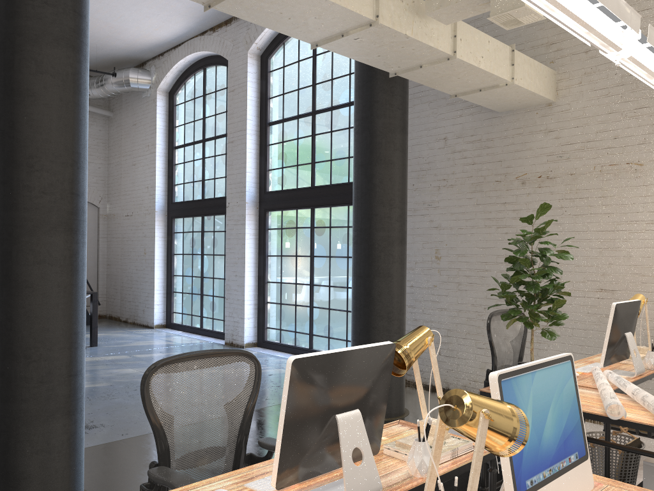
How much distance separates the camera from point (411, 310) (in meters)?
6.67

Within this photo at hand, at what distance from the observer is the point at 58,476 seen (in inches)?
126

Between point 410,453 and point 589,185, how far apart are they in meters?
4.05

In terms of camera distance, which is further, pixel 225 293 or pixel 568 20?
pixel 225 293

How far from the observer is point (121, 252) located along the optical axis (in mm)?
12310

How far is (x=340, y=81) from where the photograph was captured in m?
8.00

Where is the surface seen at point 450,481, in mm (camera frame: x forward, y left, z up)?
(3807, -831, -1523)

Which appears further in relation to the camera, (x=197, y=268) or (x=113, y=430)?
(x=197, y=268)

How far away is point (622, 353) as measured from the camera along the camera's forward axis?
3.76m

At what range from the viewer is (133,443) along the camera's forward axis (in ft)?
14.7

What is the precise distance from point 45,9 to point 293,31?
1.49 metres

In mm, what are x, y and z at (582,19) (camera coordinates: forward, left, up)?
(2111, -951, 874)

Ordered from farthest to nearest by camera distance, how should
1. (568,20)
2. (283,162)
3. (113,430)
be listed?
(283,162) → (113,430) → (568,20)

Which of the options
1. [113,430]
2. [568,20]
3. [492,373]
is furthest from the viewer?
[113,430]

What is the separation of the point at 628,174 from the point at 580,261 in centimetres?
87

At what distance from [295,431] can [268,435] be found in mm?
3186

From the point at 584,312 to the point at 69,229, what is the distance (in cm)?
439

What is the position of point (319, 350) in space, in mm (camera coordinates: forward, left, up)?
(8257, 107, -1395)

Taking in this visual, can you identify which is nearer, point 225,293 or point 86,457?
point 86,457

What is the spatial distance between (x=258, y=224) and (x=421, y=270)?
3.53 meters

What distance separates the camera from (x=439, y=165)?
21.0 feet

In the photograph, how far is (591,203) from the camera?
205 inches

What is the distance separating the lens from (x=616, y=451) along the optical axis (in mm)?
3310
